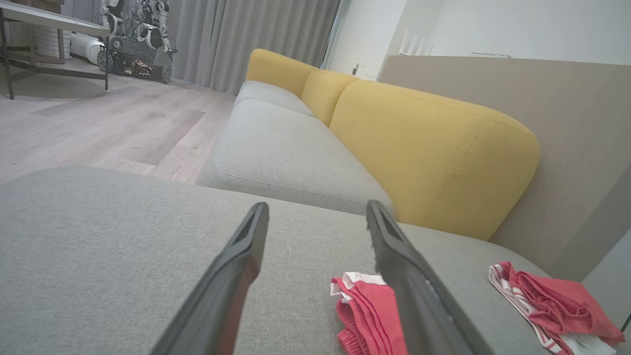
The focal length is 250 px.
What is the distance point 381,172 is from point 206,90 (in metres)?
3.002

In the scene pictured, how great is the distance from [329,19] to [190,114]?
243.3cm

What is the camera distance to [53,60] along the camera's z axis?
2.182 metres

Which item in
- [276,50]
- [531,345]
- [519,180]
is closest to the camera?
[531,345]

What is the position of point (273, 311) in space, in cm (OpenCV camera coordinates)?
(-4.2, 13.5, 24.4)

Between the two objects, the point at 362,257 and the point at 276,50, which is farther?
the point at 276,50

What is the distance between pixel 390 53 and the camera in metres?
1.812

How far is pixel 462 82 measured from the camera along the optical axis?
43.29 inches

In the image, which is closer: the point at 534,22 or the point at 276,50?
the point at 534,22

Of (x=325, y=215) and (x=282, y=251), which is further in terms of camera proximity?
(x=325, y=215)

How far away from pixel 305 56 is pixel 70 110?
281.5cm

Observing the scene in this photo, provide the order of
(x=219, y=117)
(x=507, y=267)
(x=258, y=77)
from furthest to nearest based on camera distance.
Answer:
1. (x=258, y=77)
2. (x=219, y=117)
3. (x=507, y=267)

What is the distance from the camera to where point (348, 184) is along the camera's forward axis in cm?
72.2

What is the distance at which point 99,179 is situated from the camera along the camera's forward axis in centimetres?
36.9

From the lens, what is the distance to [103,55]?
95.32 inches

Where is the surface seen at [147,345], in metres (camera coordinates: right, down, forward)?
(-0.132, 0.133, 0.184)

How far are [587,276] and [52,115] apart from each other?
96.59 inches

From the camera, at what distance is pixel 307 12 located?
10.911 feet

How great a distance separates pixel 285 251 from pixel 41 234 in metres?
0.266

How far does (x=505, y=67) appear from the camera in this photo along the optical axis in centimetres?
91.5

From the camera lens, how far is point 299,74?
271.3 centimetres

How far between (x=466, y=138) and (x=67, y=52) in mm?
3626

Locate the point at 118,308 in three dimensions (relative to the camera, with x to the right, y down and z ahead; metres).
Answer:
(-0.170, 0.112, 0.202)
